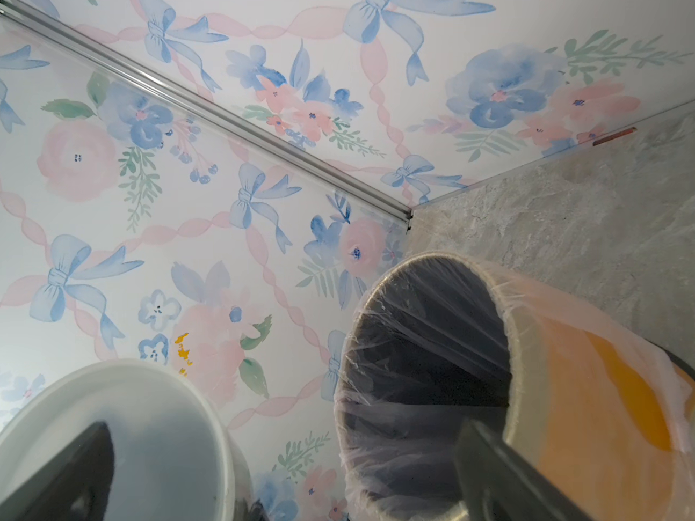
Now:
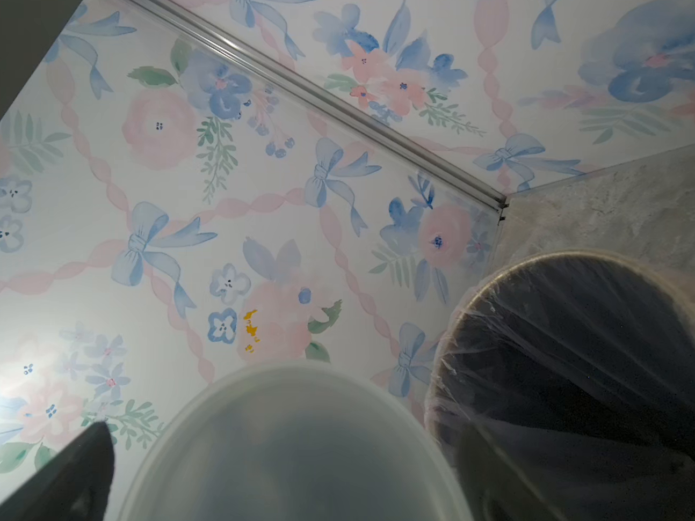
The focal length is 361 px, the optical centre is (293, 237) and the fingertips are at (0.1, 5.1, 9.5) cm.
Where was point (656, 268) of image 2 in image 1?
[479, 261]
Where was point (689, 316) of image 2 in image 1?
[494, 295]
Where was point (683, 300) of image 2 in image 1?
[491, 284]
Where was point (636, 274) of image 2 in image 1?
[467, 267]
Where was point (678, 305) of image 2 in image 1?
[489, 288]
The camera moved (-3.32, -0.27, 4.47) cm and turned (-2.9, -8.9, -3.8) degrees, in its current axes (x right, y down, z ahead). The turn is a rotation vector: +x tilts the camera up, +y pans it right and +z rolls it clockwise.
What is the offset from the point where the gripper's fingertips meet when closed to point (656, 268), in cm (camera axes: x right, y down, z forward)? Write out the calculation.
In image 1: (479, 261)
Lens distortion: small
With the camera's turn undone = (479, 261) rotated by (2.9, 8.9, 3.8) degrees = (554, 260)
Parallax in x = 554 - 656 = -102 px
Pixels from centre = 554 - 293 = 261 px
Depth = (focal length * move right - pixels from centre * move ahead) / parallax = (361 * (-3.32) - 261 * 4.47) / (-102) = (-1198.52 - 1166.67) / (-102) = -2365.19 / (-102) = 23.2 cm
Right of the camera ~ 23.4 cm
Down from the camera ~ 1.8 cm
From the fingertips = (right, down, depth) - fingertips = (23.4, 1.8, 23.2) - (0.1, 5.1, 9.5) = (23.3, -3.3, 13.7) cm
Between the fingers? no
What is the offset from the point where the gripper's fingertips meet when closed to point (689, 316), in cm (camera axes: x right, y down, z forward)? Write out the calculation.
In image 1: (494, 295)
Lens distortion: small
With the camera's turn undone = (494, 295) rotated by (2.9, 8.9, 3.8) degrees = (569, 298)
Parallax in x = 569 - 689 = -120 px
Pixels from centre = 569 - 293 = 276 px
Depth = (focal length * move right - pixels from centre * move ahead) / parallax = (361 * (-3.32) - 276 * 4.47) / (-120) = (-1198.52 - 1233.72) / (-120) = -2432.24 / (-120) = 20.3 cm
Right of the camera ~ 22.3 cm
Down from the camera ~ 4.1 cm
From the fingertips = (right, down, depth) - fingertips = (22.3, 4.1, 20.3) - (0.1, 5.1, 9.5) = (22.2, -1.0, 10.8) cm
Between the fingers? no
